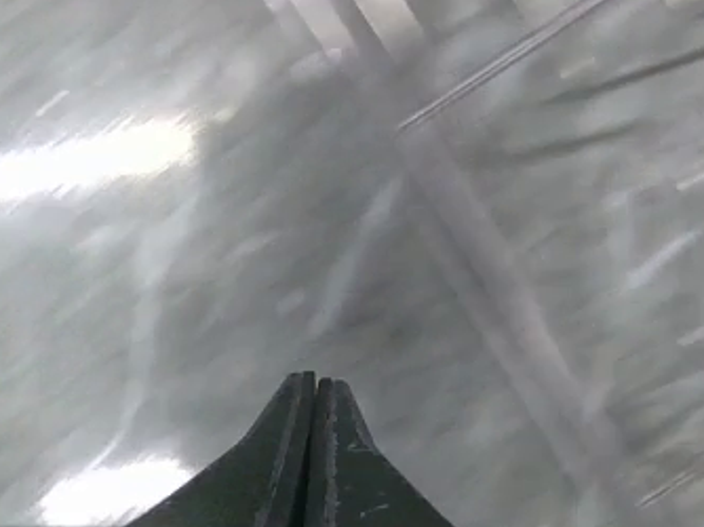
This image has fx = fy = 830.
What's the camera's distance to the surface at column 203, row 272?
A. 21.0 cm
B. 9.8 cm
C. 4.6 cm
A
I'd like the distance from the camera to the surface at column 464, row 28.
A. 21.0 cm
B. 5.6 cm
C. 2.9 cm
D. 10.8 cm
A
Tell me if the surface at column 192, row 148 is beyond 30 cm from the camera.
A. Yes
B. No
B
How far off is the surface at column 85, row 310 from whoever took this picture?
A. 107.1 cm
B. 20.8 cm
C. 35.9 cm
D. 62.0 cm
B
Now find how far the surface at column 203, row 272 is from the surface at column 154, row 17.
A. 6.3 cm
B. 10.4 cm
A
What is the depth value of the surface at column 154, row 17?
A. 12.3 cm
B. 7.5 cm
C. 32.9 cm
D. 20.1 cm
D
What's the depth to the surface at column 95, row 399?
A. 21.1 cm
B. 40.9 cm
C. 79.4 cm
A
